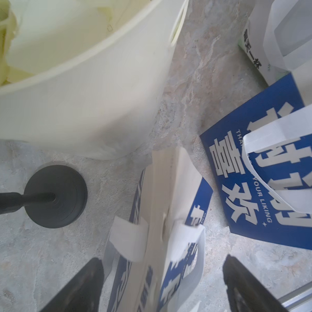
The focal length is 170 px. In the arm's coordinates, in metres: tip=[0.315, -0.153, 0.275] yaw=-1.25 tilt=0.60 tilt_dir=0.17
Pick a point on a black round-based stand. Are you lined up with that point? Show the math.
Black round-based stand: at (56, 195)
Spot straight below the gripper: (165, 262)
Gap right in the picture ~ -0.177 m
Gap up in the picture ~ 0.023 m
Picture right, in the arm's axes = (cos(yaw), sin(yaw)) = (cos(-1.25), sin(-1.25)) = (0.315, -0.949)
Picture up, in the arm's axes = (-sin(yaw), cos(yaw)) = (0.949, 0.315)
Move = gap right * picture right + gap up * picture up = -0.177 * (0.315, -0.949) + 0.023 * (0.949, 0.315) = (-0.034, 0.175) m
Target = tip + move = (0.315, -0.153) + (-0.034, 0.175) = (0.281, 0.022) m
Distance to move = sqrt((-0.034)**2 + 0.175**2) = 0.178 m
Lined up (within 0.02 m)? 0.178 >= 0.02, so no
